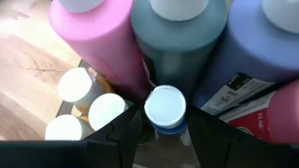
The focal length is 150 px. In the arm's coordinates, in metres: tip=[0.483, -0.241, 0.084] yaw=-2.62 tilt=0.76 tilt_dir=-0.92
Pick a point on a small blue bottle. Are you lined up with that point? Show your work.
Small blue bottle: at (164, 108)
Going straight down, the gripper lands at: (165, 110)
Gap right in the picture ≈ 0.000 m
Gap up in the picture ≈ -0.004 m
Picture right, in the arm's axes = (cos(yaw), sin(yaw)) = (cos(-2.62), sin(-2.62)) = (-0.867, -0.498)
Picture up, in the arm's axes = (-sin(yaw), cos(yaw)) = (0.498, -0.867)
Move = gap right * picture right + gap up * picture up = 0.000 * (-0.867, -0.498) + (-0.004) * (0.498, -0.867) = (-0.002, 0.003) m
Target = tip + move = (0.483, -0.241) + (-0.002, 0.003) = (0.481, -0.238) m
Length of the move = sqrt((-0.002)^2 + 0.003^2) = 0.004 m
Lined up (within 0.02 m)? 0.004 < 0.02, so yes
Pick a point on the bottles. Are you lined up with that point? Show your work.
Bottles: at (177, 42)
Going straight down, the gripper lands at: (165, 110)
Gap right in the picture ≈ 0.009 m
Gap up in the picture ≈ 0.021 m
Picture right, in the arm's axes = (cos(yaw), sin(yaw)) = (cos(-2.62), sin(-2.62)) = (-0.867, -0.498)
Picture up, in the arm's axes = (-sin(yaw), cos(yaw)) = (0.498, -0.867)
Move = gap right * picture right + gap up * picture up = 0.009 * (-0.867, -0.498) + 0.021 * (0.498, -0.867) = (0.003, -0.023) m
Target = tip + move = (0.483, -0.241) + (0.003, -0.023) = (0.486, -0.264) m
Length of the move = sqrt(0.003^2 + (-0.023)^2) = 0.023 m
Lined up (within 0.02 m)? 0.023 >= 0.02, so no
